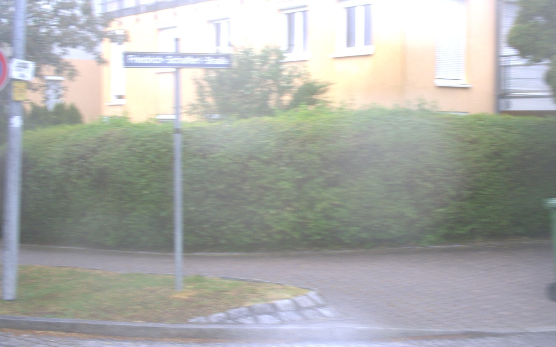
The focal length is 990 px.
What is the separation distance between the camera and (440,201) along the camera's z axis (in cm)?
1502

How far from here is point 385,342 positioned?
26.8ft

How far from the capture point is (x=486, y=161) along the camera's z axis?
1467cm

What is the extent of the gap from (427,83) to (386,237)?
6956 mm

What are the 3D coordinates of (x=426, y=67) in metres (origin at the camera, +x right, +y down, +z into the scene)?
(3.24, -2.19, 21.36)

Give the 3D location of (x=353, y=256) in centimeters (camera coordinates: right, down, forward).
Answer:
(116, 129, 1490)

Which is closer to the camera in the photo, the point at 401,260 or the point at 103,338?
the point at 103,338

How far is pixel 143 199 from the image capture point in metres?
17.7

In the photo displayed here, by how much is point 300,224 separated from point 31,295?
581cm

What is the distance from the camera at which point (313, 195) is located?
15444 mm

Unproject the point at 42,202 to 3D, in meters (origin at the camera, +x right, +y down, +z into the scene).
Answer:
(-4.75, 0.66, 20.14)

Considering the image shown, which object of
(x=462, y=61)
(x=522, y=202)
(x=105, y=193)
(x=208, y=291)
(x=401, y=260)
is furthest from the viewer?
(x=462, y=61)

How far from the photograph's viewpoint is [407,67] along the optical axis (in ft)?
69.5

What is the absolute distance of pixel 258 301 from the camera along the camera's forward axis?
9011mm

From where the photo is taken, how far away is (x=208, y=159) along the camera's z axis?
16408 millimetres

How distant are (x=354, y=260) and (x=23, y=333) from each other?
6.27 meters

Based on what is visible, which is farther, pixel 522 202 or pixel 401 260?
pixel 522 202

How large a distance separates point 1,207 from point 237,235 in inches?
339

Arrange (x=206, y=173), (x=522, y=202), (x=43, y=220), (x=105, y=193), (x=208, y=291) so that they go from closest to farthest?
1. (x=208, y=291)
2. (x=522, y=202)
3. (x=206, y=173)
4. (x=105, y=193)
5. (x=43, y=220)

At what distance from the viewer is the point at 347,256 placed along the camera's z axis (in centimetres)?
1506

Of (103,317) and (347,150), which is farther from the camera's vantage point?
(347,150)

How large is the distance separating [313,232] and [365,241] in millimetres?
837

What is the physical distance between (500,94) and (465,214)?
8.34m
